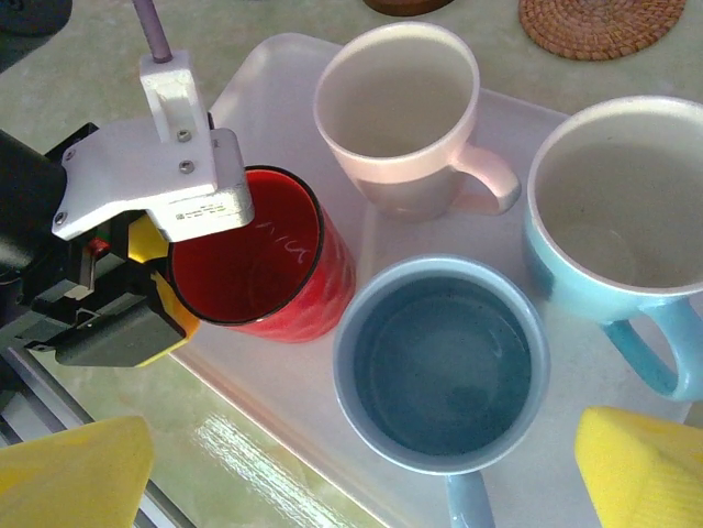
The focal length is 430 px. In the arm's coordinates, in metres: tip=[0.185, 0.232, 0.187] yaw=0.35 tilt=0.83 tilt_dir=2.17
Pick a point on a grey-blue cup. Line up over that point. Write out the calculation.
Grey-blue cup: pixel (438, 369)
Spot straight below the gripper: (441, 428)
Offset right in the picture ≈ 0.002 m
Offset up in the picture ≈ 0.033 m
Picture right, in the arm's axes = (cos(yaw), sin(yaw)) = (cos(0.35), sin(0.35)) = (0.939, 0.343)
Picture up, in the arm's axes = (-sin(yaw), cos(yaw)) = (-0.343, 0.939)
Move = offset right × picture right + offset up × picture up = 0.002 × (0.939, 0.343) + 0.033 × (-0.343, 0.939) = (-0.009, 0.032) m
Target = tip + move = (0.185, 0.232) + (-0.009, 0.032) = (0.176, 0.264) m
Length of the move = √((-0.009)² + 0.032²) = 0.033 m
Already lined up (within 0.02 m)? 0.033 ≥ 0.02, so no
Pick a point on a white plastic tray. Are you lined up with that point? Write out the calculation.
White plastic tray: pixel (279, 61)
Spot straight below the gripper: (441, 428)
Offset right in the picture ≈ -0.110 m
Offset up in the picture ≈ 0.300 m
Picture right, in the arm's axes = (cos(yaw), sin(yaw)) = (cos(0.35), sin(0.35)) = (0.939, 0.343)
Picture up, in the arm's axes = (-sin(yaw), cos(yaw)) = (-0.343, 0.939)
Move = offset right × picture right + offset up × picture up = -0.110 × (0.939, 0.343) + 0.300 × (-0.343, 0.939) = (-0.206, 0.244) m
Target = tip + move = (0.185, 0.232) + (-0.206, 0.244) = (-0.021, 0.476) m
Length of the move = √((-0.206)² + 0.244²) = 0.319 m
Lined up (within 0.02 m)? 0.319 ≥ 0.02, so no
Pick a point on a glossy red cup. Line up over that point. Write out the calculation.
Glossy red cup: pixel (247, 270)
Spot straight below the gripper: (441, 428)
Offset right in the picture ≈ -0.116 m
Offset up in the picture ≈ 0.102 m
Picture right, in the arm's axes = (cos(yaw), sin(yaw)) = (cos(0.35), sin(0.35)) = (0.939, 0.343)
Picture up, in the arm's axes = (-sin(yaw), cos(yaw)) = (-0.343, 0.939)
Move = offset right × picture right + offset up × picture up = -0.116 × (0.939, 0.343) + 0.102 × (-0.343, 0.939) = (-0.144, 0.056) m
Target = tip + move = (0.185, 0.232) + (-0.144, 0.056) = (0.041, 0.288) m
Length of the move = √((-0.144)² + 0.056²) = 0.155 m
Already lined up (within 0.02 m)? 0.155 ≥ 0.02, so no
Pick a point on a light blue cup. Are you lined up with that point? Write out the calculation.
Light blue cup: pixel (621, 208)
Spot straight below the gripper: (441, 428)
Offset right in the picture ≈ 0.109 m
Offset up in the picture ≈ 0.108 m
Picture right, in the arm's axes = (cos(yaw), sin(yaw)) = (cos(0.35), sin(0.35)) = (0.939, 0.343)
Picture up, in the arm's axes = (-sin(yaw), cos(yaw)) = (-0.343, 0.939)
Move = offset right × picture right + offset up × picture up = 0.109 × (0.939, 0.343) + 0.108 × (-0.343, 0.939) = (0.065, 0.139) m
Target = tip + move = (0.185, 0.232) + (0.065, 0.139) = (0.250, 0.371) m
Length of the move = √(0.065² + 0.139²) = 0.153 m
Lined up (within 0.02 m)? 0.153 ≥ 0.02, so no
